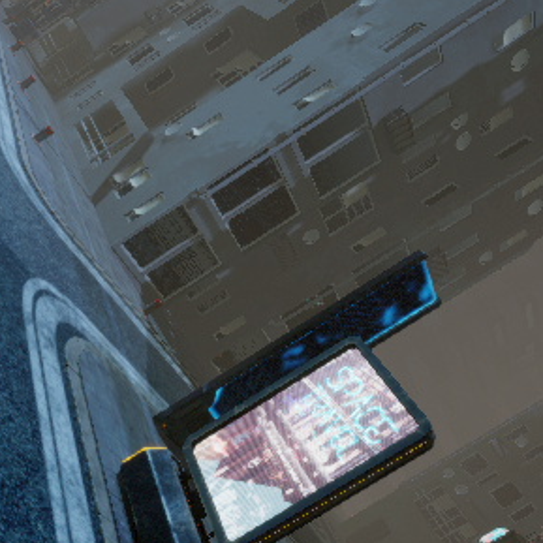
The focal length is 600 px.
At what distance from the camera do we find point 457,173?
76.0ft

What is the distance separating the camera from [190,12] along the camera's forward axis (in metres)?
28.3

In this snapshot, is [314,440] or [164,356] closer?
[164,356]

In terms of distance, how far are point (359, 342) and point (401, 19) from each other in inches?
600

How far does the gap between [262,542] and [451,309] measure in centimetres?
4862

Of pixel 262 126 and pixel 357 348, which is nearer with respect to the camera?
pixel 357 348

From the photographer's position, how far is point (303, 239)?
22.3 m

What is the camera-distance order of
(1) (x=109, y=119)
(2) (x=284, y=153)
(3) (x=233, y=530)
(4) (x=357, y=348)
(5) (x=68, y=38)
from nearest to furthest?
(4) (x=357, y=348)
(3) (x=233, y=530)
(2) (x=284, y=153)
(1) (x=109, y=119)
(5) (x=68, y=38)

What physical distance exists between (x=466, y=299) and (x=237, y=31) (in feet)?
111

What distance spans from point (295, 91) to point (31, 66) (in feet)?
49.8

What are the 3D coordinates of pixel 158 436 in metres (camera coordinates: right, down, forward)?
(-1.95, 2.85, 9.87)

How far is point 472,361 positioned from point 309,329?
47.6 meters

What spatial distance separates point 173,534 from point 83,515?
1007 mm

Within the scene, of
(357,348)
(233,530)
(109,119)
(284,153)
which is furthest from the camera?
(109,119)

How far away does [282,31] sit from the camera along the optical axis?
964 inches

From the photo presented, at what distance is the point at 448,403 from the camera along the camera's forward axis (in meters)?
56.4

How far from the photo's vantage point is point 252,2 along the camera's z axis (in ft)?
84.9

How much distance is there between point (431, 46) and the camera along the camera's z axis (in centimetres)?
1824

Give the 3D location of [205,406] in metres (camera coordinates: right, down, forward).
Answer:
(-1.19, 2.42, 10.32)

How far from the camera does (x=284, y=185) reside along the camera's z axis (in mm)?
19177

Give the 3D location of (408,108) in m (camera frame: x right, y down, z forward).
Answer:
(4.03, -4.80, 19.42)

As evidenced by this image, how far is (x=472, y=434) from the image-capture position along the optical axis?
5921 centimetres
